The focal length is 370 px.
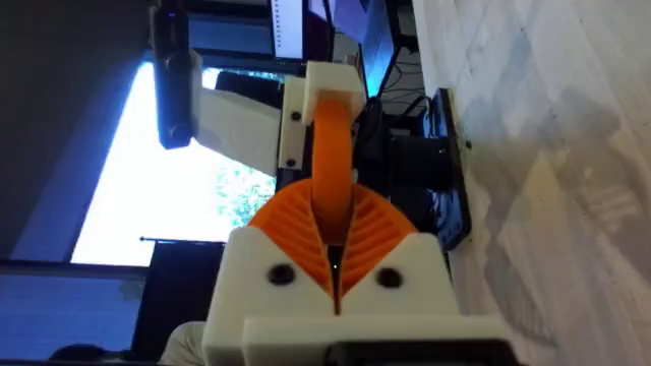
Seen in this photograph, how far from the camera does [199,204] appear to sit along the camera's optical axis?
2782 millimetres

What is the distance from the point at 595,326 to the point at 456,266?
7.92 inches

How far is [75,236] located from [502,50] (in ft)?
9.590

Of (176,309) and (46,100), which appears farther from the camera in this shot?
(46,100)

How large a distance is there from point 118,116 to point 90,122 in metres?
0.207

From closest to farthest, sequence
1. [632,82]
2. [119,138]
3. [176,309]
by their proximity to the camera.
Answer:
[632,82]
[176,309]
[119,138]

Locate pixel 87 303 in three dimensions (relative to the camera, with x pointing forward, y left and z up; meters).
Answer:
(2.346, 1.528, -0.801)

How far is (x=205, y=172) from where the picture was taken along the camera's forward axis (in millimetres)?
2898

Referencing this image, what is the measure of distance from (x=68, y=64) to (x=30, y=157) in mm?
886

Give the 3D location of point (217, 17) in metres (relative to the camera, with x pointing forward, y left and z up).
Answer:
(3.542, 1.073, 1.520)

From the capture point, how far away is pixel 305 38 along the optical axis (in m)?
2.121

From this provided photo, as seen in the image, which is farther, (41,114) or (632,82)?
(41,114)

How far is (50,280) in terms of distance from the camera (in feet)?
7.827

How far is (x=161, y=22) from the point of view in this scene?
297 millimetres

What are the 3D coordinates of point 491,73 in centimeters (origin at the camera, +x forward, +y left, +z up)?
(36.1, -15.7, 10.0)

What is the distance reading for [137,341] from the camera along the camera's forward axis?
181.5cm

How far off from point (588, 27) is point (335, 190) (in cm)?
20.6

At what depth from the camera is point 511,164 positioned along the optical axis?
317mm

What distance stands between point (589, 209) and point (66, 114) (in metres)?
3.513

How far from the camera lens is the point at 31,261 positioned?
2.409 metres

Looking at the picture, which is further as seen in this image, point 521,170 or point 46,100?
point 46,100

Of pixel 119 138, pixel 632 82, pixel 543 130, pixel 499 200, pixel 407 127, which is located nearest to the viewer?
pixel 632 82

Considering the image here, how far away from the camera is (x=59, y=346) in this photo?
2.222 m
